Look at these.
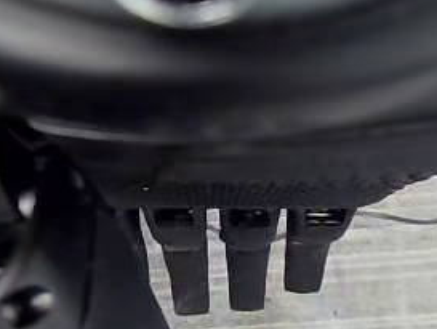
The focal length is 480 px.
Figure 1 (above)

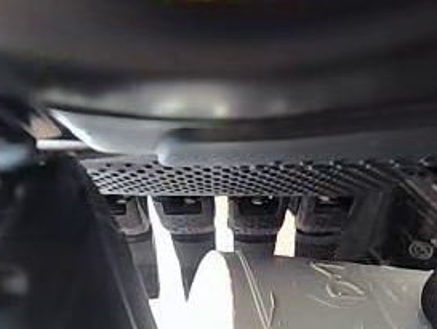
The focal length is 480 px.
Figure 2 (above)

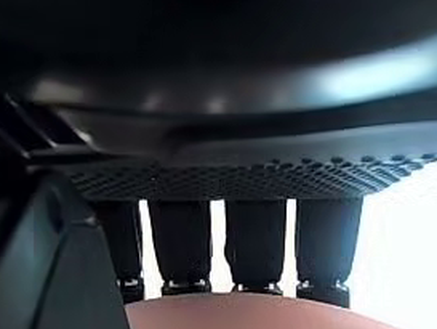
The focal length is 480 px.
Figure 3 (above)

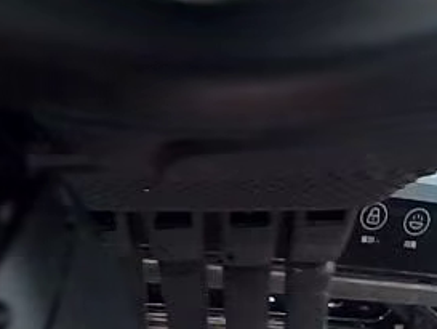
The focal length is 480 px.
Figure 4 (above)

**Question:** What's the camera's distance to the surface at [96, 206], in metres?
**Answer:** 0.087 meters

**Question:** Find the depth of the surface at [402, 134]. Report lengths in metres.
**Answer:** 0.063 meters

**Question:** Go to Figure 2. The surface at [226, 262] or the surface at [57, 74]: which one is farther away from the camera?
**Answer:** The surface at [226, 262]

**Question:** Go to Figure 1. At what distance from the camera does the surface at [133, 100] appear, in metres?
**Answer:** 0.059 meters

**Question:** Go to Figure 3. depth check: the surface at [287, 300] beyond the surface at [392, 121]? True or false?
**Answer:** True

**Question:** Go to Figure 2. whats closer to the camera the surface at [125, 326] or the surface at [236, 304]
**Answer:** The surface at [125, 326]

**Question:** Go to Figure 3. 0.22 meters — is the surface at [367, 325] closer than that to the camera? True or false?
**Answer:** True

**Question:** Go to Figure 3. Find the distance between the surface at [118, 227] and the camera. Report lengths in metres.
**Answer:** 0.123 meters

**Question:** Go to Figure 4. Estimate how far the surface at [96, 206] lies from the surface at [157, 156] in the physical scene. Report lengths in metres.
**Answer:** 0.027 meters

